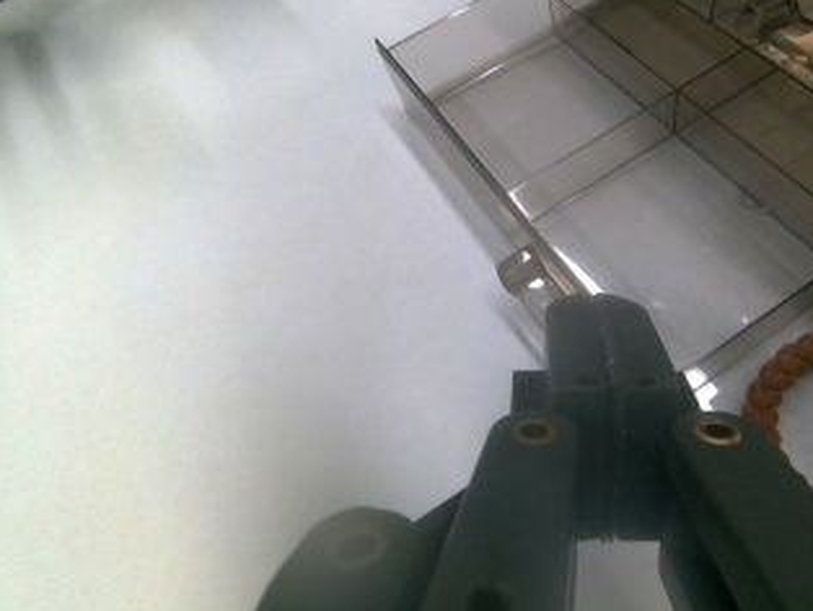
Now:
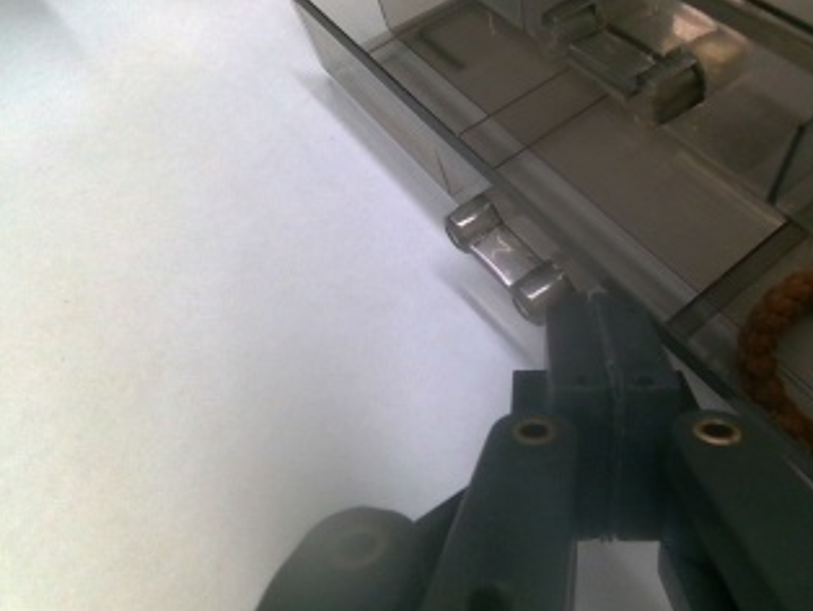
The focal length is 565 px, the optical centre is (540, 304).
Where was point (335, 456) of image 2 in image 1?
[529, 357]
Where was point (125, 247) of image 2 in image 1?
[348, 185]
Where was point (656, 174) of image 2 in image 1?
[805, 151]
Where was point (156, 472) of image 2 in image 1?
[386, 356]
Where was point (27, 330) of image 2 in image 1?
[278, 243]
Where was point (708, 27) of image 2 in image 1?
out of view
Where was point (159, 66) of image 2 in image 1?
[364, 40]
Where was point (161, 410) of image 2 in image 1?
[387, 311]
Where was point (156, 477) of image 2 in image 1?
[386, 360]
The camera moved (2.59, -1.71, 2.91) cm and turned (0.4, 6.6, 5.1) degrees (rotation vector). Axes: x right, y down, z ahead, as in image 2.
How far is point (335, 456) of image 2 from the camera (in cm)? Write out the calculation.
In image 1: (529, 357)
Lens distortion: small
Corrected for the turn = (529, 357) rotated by (-0.4, -6.6, -5.1) degrees = (469, 365)
Shift in x = 469 - 335 = 134 px
Pixels from centre = 469 - 540 = -71 px
Depth = (focal length · move right - pixels from centre · move ahead) / shift = (565 · 2.59 - (-71) · 2.91) / 134 = (1463.35 - (-206.61)) / 134 = 1669.96 / 134 = 12.5 cm
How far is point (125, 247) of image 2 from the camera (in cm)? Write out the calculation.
In image 1: (348, 185)
Lens distortion: small
Corrected for the turn = (348, 185) rotated by (-0.4, -6.6, -5.1) degrees = (262, 205)
Shift in x = 262 - 125 = 137 px
Pixels from centre = 262 - 540 = -278 px
Depth = (focal length · move right - pixels from centre · move ahead) / shift = (565 · 2.59 - (-278) · 2.91) / 137 = (1463.35 - (-808.98)) / 137 = 2272.33 / 137 = 16.6 cm
